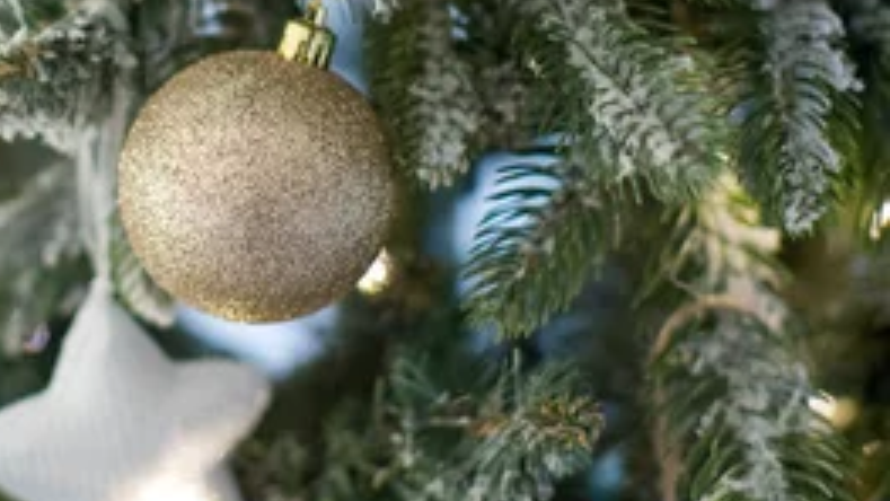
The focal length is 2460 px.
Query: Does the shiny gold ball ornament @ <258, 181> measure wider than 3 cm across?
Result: Yes.
